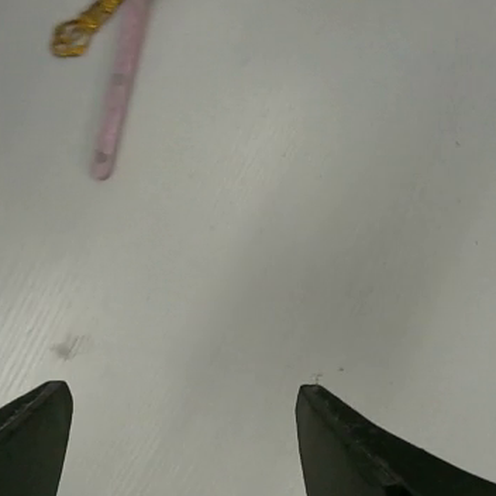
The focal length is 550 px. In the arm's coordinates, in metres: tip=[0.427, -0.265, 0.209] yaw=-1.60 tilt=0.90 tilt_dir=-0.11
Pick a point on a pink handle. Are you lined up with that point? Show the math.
Pink handle: pixel (114, 102)
Spot straight below the gripper: (161, 364)
Offset right in the picture ≈ -0.028 m
Offset up in the picture ≈ 0.150 m
Picture right, in the arm's axes = (cos(yaw), sin(yaw)) = (cos(-1.60), sin(-1.60)) = (-0.029, -1.000)
Picture up, in the arm's axes = (-sin(yaw), cos(yaw)) = (1.000, -0.029)
Move = offset right · picture right + offset up · picture up = -0.028 · (-0.029, -1.000) + 0.150 · (1.000, -0.029) = (0.151, 0.024) m
New position = tip + move = (0.427, -0.265) + (0.151, 0.024) = (0.578, -0.241) m
Distance to move = √(0.151² + 0.024²) = 0.153 m
Lined up (within 0.02 m)? 0.153 ≥ 0.02, so no
